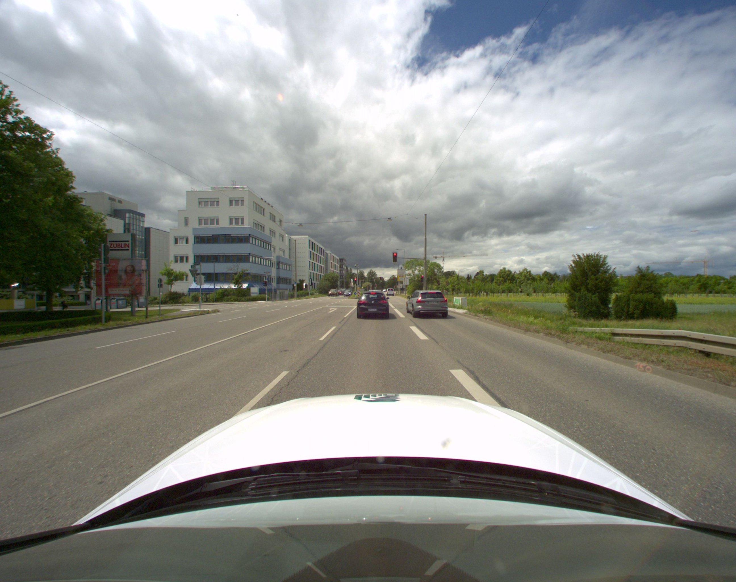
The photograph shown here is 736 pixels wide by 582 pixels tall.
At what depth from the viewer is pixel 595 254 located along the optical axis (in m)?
21.8

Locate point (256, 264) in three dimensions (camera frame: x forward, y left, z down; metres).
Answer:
(55.35, 23.46, -4.92)

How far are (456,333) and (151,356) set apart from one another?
28.2ft

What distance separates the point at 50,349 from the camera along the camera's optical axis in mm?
7863

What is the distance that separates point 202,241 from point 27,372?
2300 inches

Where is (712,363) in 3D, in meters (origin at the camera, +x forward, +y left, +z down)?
(4.51, -5.56, 1.20)

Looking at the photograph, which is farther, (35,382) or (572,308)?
(572,308)

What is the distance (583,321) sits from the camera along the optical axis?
17776 mm

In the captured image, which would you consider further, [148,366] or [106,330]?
[106,330]

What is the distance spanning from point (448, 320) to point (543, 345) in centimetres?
592

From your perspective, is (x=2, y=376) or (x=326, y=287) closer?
(x=2, y=376)

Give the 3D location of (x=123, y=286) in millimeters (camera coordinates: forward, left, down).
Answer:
(22489, 20359, -243)

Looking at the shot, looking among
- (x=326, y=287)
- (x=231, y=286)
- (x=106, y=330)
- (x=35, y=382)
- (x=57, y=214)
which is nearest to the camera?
(x=35, y=382)

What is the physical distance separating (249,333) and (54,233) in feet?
50.8

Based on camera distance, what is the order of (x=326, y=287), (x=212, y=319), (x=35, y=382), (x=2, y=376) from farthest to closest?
(x=326, y=287)
(x=212, y=319)
(x=2, y=376)
(x=35, y=382)

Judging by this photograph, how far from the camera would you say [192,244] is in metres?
53.2

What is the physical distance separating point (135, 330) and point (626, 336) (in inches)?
673

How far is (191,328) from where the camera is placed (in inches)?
461

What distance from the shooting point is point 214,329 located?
37.4 ft

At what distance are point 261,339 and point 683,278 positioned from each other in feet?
340

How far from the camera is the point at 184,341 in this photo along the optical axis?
8537 mm

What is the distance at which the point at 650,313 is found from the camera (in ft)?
63.0

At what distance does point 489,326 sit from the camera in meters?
10.9
